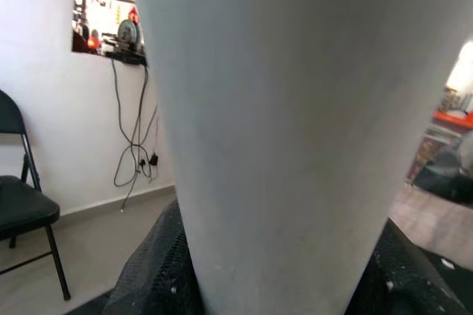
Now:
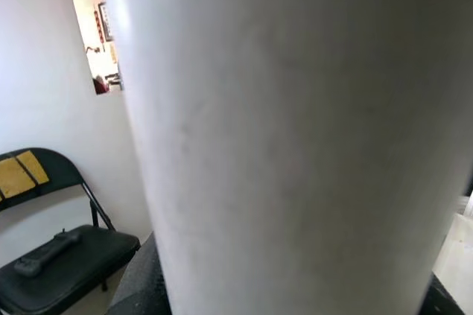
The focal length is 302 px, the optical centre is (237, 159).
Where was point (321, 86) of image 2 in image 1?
out of view
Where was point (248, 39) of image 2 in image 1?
out of view
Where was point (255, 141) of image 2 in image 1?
out of view
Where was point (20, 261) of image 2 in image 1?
out of view
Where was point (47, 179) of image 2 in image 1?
out of view
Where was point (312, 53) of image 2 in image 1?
out of view
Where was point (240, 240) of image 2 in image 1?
out of view
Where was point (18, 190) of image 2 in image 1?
out of view
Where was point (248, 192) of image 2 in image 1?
out of view
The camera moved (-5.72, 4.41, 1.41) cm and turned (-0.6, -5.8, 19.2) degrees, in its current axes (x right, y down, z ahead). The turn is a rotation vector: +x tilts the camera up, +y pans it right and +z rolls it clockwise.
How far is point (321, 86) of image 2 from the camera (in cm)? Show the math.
In image 1: out of view, so can't triangulate
Estimated depth ~ 4.3 cm
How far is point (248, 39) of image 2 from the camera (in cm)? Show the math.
In image 1: out of view, so can't triangulate
Estimated depth ~ 4.3 cm
